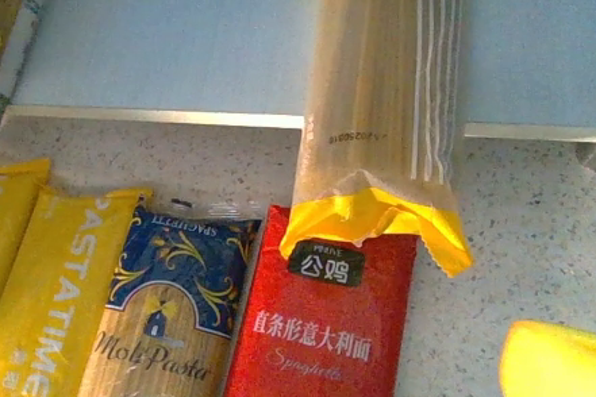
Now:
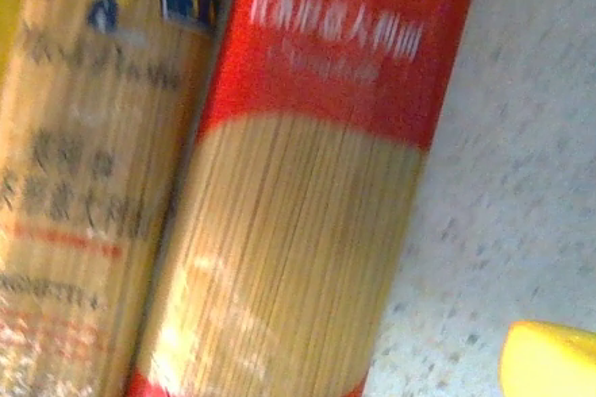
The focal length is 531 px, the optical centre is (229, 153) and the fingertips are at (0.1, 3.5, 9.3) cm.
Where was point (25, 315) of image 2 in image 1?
out of view
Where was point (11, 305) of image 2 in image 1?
out of view
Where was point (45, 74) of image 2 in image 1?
[113, 368]
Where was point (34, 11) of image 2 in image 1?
[109, 321]
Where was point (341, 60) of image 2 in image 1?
[316, 363]
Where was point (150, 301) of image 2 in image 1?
out of view
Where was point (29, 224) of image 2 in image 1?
out of view
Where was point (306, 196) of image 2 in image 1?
out of view
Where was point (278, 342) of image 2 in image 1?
out of view
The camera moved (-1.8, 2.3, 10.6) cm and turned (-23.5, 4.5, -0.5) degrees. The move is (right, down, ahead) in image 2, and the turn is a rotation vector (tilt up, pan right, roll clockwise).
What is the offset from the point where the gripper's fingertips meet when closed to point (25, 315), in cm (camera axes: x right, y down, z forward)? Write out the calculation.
Same point in image 1: out of view, so can't triangulate
Depth: about 19.8 cm
Right of the camera = (x - centre x) * depth / focal length = (25 - 229) * 19.8 / 531 = -7.6 cm
Down from the camera = (y - centre y) * depth / focal length = (315 - 153) * 19.8 / 531 = 6.0 cm
From the fingertips = (right, down, depth) - fingertips = (-7.6, 6.0, 19.8) - (0.1, 3.5, 9.3) = (-7.7, 2.5, 10.5) cm
Between the fingers? no
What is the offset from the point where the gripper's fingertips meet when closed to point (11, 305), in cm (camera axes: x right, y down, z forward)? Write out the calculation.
Same point in image 1: out of view, so can't triangulate
Depth: about 19.8 cm
Right of the camera = (x - centre x) * depth / focal length = (11 - 229) * 19.8 / 531 = -8.1 cm
Down from the camera = (y - centre y) * depth / focal length = (305 - 153) * 19.8 / 531 = 5.7 cm
From the fingertips = (right, down, depth) - fingertips = (-8.1, 5.7, 19.8) - (0.1, 3.5, 9.3) = (-8.2, 2.2, 10.5) cm
Between the fingers? no
